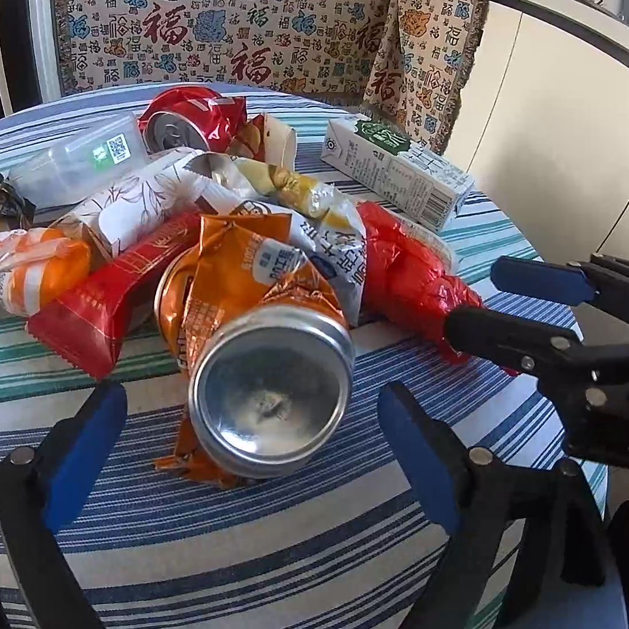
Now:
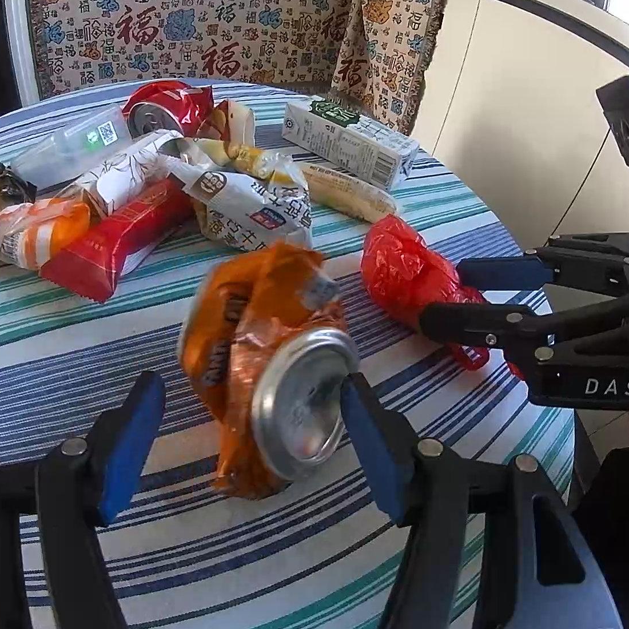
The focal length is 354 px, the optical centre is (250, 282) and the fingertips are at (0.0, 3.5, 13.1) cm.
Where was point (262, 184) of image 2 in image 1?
[313, 225]
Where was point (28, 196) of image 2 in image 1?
[25, 217]
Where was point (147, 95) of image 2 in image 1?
[170, 102]
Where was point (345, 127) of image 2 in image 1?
[396, 154]
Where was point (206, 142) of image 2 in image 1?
[246, 163]
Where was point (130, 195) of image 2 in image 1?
[141, 233]
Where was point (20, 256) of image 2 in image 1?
[6, 301]
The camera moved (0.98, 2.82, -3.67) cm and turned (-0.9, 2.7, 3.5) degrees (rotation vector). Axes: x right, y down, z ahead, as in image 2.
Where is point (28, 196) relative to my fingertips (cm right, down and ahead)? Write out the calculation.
In image 1: (25, 217)
Lens distortion: too large to triangulate
Depth ≈ 21.4 cm
Right of the camera ≈ -16.1 cm
Down from the camera ≈ -6.2 cm
From the fingertips = (right, down, depth) − fingertips = (-16.1, -6.2, 21.4) − (0.0, 3.5, 13.1) = (-16.1, -9.7, 8.3) cm
Between the fingers? no
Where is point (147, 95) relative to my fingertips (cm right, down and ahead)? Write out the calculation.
In image 1: (170, 102)
Lens distortion: too large to triangulate
Depth ≈ 26.0 cm
Right of the camera ≈ -8.7 cm
Down from the camera ≈ -15.8 cm
From the fingertips = (right, down, depth) − fingertips = (-8.7, -15.8, 26.0) − (0.0, 3.5, 13.1) = (-8.7, -19.3, 12.9) cm
Between the fingers? no
